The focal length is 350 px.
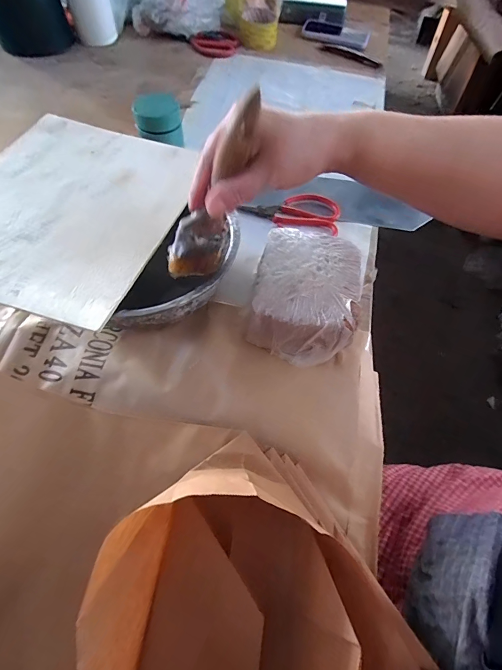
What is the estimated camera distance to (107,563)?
199mm

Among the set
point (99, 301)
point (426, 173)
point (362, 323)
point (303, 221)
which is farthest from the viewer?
point (303, 221)

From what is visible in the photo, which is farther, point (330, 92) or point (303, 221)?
point (330, 92)

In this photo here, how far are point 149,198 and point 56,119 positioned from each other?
0.650ft

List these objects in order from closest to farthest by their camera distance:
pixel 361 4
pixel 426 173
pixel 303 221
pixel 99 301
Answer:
1. pixel 426 173
2. pixel 99 301
3. pixel 303 221
4. pixel 361 4

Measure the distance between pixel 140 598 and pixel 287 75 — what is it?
93.1 centimetres

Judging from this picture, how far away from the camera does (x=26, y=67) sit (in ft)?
2.388

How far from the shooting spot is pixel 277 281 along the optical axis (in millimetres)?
372

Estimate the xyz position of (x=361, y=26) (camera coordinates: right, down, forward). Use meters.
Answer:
(0.288, -0.794, 0.904)

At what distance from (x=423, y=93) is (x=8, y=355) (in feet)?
9.113

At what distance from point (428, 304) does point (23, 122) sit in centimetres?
128.3

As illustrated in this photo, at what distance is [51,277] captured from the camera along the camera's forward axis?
1.118 feet

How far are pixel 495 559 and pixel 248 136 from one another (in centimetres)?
37.5

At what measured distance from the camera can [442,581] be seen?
279mm

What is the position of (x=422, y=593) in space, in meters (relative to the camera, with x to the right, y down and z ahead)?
(0.147, 0.221, 0.285)

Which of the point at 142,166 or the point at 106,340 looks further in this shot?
the point at 142,166

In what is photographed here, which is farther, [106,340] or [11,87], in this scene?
[11,87]

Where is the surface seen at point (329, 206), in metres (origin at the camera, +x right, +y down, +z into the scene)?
(0.120, -0.192, 0.525)

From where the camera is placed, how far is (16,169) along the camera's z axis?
1.388ft

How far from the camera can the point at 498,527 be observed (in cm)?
28.4

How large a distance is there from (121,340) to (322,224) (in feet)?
1.050

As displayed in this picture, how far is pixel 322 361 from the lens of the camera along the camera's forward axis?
1.238 ft

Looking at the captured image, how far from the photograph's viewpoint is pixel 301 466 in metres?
0.324
